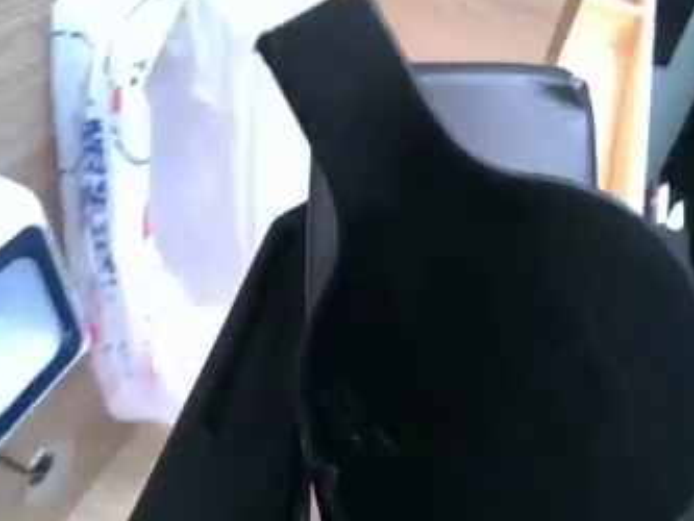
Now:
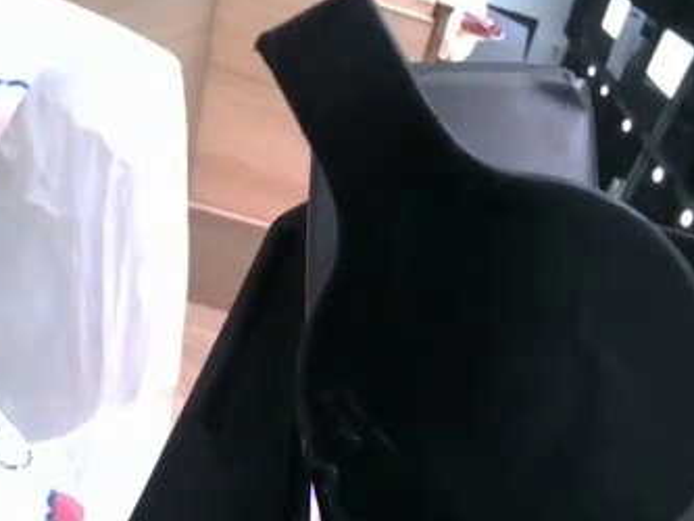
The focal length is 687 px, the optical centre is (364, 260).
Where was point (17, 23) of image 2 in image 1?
out of view
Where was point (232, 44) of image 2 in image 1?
out of view
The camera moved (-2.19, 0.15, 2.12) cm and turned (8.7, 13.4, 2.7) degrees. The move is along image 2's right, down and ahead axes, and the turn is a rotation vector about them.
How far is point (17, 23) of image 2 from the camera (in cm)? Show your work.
Match in image 1: out of view, so can't triangulate
Depth by eye ≈ 32.4 cm
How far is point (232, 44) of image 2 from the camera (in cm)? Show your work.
Match in image 1: out of view, so can't triangulate
Depth by eye ≈ 78.9 cm
